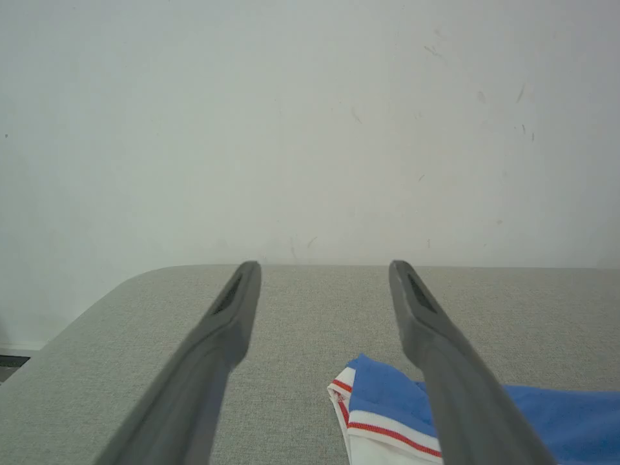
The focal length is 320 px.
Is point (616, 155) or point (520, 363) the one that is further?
point (616, 155)

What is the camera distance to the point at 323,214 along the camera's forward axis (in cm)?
60.2

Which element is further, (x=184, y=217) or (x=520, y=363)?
(x=184, y=217)

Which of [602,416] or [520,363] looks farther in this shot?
[520,363]

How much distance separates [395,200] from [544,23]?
1.140 feet

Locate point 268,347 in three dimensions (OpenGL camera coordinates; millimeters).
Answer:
(-43, -117, -331)

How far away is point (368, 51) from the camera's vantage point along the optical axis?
0.465 m

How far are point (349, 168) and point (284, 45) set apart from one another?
0.716 ft

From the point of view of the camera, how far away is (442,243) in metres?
0.603

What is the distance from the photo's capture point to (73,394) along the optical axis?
30.7 cm

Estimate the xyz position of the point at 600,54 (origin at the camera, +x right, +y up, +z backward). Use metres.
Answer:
(0.443, 0.273, -0.425)

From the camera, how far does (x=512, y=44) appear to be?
0.435 meters

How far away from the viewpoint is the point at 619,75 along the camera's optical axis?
43.5cm

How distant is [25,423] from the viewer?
284 mm

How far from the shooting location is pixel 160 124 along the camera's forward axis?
0.560 m

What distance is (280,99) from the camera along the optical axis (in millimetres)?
514

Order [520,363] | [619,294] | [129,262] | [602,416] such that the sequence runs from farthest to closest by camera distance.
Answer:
[129,262] > [619,294] > [520,363] > [602,416]

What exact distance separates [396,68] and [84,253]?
28.63 inches

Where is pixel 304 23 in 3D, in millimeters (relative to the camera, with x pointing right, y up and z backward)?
(-9, 310, -459)

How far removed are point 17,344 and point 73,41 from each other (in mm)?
827

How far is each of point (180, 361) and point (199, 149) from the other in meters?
0.558

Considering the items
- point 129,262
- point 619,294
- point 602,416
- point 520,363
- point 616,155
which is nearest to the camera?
point 602,416

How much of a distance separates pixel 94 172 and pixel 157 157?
0.443 ft
